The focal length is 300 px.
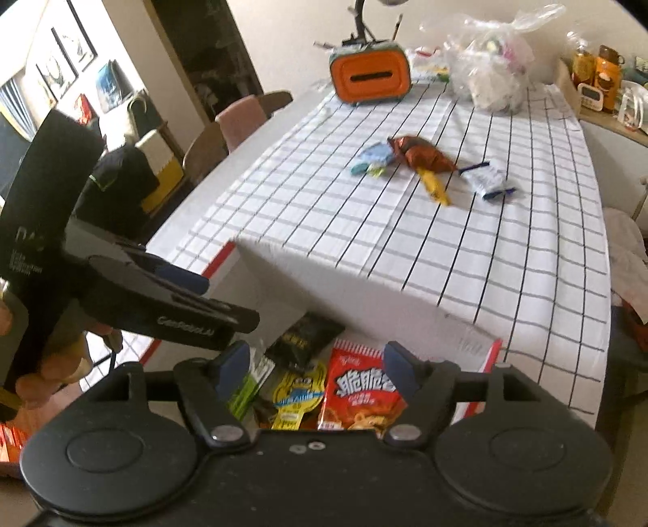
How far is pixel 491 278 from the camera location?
1.063 ft

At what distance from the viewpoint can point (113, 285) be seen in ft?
0.348

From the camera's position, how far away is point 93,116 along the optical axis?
78.26 inches

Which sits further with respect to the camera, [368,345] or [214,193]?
[214,193]

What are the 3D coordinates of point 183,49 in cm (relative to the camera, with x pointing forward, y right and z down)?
(226.8, -143.2, -238.5)

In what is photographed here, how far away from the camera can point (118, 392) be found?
6.9 centimetres

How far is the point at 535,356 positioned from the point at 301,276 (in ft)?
0.877

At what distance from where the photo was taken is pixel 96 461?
0.123 ft

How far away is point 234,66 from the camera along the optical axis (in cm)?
265.2

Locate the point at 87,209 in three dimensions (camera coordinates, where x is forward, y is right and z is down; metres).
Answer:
(1.352, -1.355, -0.387)

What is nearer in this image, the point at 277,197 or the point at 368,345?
the point at 368,345

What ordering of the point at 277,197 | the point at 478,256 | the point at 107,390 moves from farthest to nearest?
the point at 277,197
the point at 478,256
the point at 107,390

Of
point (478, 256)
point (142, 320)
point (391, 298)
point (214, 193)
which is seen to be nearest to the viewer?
point (142, 320)

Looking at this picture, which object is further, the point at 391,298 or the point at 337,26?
the point at 337,26

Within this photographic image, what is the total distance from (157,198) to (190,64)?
6.691 feet

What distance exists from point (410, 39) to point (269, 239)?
36.56 inches

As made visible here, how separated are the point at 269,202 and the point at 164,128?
1.813 meters

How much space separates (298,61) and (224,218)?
951mm

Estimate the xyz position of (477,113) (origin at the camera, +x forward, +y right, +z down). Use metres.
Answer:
(0.545, 0.361, -0.368)

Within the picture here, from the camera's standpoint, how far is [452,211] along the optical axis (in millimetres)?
401

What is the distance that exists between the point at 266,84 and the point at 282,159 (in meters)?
0.922

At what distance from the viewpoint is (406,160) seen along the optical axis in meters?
0.427

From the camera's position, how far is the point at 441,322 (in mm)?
217
